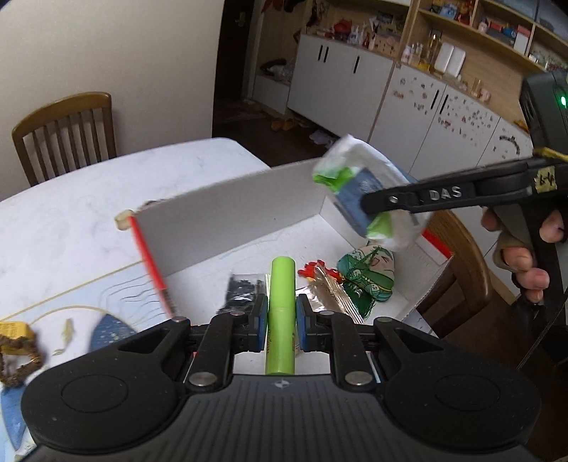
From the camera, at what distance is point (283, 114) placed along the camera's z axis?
8.357ft

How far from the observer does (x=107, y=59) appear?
71.5cm

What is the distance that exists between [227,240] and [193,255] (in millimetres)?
48

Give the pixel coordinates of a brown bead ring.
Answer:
(17,359)

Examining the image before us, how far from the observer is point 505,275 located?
1.358m

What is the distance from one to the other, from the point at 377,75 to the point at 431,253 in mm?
1849

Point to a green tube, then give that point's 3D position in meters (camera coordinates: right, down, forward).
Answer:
[281,301], at (0.000, 0.035, 0.140)

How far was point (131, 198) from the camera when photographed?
1.280 ft

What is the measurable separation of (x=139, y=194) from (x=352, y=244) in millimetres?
355

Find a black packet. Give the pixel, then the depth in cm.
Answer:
[243, 288], 28.3 cm

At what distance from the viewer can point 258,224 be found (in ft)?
1.156

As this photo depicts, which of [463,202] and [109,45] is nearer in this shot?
[463,202]

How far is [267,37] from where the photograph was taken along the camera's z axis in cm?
232.8

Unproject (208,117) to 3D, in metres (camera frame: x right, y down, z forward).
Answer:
(-0.378, -0.616, 1.245)

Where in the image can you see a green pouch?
(367,273)

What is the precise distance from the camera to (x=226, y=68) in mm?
2493

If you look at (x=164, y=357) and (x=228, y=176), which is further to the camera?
(x=228, y=176)

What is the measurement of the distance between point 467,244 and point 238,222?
1.399 ft

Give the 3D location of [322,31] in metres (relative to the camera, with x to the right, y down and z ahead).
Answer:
(0.384, -1.894, 1.895)

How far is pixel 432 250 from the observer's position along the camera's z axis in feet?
0.921

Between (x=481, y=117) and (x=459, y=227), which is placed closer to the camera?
(x=459, y=227)
